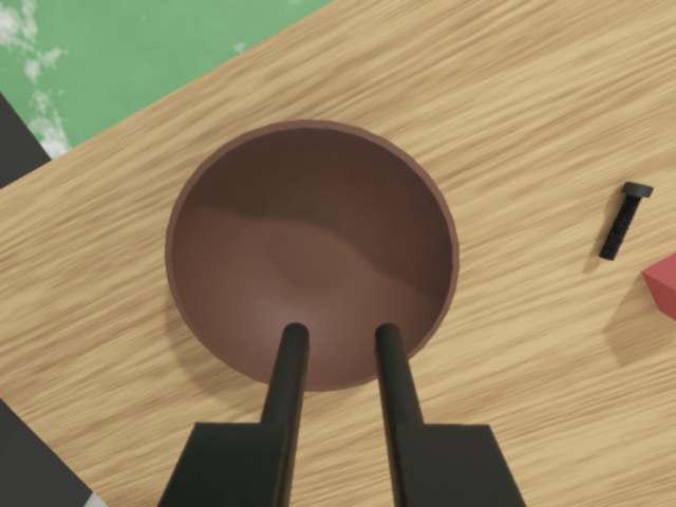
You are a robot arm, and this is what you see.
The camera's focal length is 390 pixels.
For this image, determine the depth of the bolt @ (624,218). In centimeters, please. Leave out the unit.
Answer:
19.9
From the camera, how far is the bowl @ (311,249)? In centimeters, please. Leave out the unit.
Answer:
21.0
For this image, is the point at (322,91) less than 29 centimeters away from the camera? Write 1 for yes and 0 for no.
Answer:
1
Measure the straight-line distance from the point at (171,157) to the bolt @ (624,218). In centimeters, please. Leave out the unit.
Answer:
23.1
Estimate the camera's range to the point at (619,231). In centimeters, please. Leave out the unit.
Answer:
20.2
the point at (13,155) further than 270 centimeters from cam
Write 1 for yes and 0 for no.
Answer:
0
